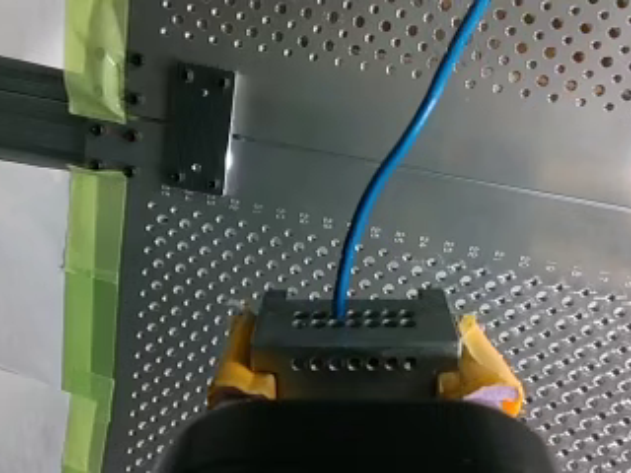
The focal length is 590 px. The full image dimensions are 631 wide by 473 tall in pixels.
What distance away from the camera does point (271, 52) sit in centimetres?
46.5

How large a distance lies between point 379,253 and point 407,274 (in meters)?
0.03

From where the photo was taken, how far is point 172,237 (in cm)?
51.6

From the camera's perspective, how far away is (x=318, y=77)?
1.517 feet

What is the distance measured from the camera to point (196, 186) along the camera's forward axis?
1.626 feet

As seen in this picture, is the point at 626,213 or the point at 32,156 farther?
the point at 32,156

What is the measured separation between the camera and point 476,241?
1.528 feet

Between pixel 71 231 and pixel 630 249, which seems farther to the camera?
pixel 71 231

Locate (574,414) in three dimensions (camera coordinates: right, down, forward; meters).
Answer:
(0.214, 0.148, 0.480)

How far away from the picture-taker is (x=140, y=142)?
503mm

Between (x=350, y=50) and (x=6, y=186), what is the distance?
1.057 ft

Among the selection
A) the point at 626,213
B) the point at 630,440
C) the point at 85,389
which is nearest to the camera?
the point at 626,213

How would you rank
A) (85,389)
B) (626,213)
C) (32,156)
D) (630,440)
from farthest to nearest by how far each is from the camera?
(85,389) > (32,156) > (630,440) > (626,213)

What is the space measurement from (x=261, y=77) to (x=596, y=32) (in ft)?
0.81

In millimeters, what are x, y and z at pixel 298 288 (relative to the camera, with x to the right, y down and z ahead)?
(-14, 44, 504)

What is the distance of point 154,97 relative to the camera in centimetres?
49.2

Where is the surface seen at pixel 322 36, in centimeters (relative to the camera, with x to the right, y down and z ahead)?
(0.5, -15.1, 45.5)

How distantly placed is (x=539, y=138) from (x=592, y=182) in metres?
0.05

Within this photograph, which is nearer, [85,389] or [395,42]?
[395,42]

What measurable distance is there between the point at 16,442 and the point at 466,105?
1.752 ft

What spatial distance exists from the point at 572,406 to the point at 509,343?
75mm

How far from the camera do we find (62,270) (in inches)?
21.42

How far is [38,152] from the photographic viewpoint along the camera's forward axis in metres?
0.53
